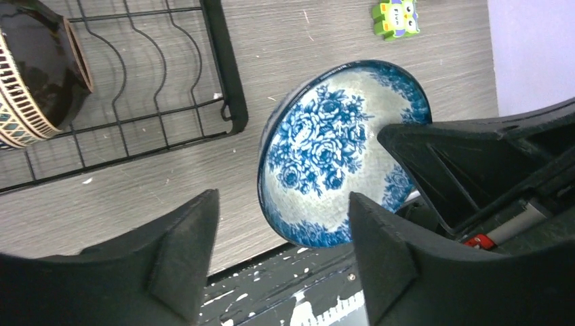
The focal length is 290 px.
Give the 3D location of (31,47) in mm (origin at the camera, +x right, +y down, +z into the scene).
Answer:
(-149, -69, 169)

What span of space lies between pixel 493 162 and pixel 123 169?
11.83 inches

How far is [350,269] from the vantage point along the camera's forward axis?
0.411 meters

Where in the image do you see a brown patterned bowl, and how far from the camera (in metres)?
(34, 75), 0.171 metres

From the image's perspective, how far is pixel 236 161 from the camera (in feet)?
1.099

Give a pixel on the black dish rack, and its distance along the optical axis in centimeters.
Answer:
(220, 67), 29.0 centimeters

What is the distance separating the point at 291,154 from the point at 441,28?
0.418 meters

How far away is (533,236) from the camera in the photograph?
13.0 cm

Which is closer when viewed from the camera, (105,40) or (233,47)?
(105,40)

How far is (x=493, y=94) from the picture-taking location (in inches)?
21.08

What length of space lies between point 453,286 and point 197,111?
29.9cm

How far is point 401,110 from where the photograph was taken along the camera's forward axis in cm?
18.6

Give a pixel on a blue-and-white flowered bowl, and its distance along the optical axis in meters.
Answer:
[339, 149], 0.217 meters

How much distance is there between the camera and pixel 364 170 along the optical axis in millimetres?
220

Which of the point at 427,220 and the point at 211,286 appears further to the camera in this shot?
the point at 427,220

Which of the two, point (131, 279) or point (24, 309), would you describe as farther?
point (131, 279)

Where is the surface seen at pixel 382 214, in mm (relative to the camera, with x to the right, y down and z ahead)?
(36, 19, 110)

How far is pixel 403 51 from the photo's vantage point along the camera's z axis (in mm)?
434

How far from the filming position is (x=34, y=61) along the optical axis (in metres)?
0.171

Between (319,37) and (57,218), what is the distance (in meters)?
0.344
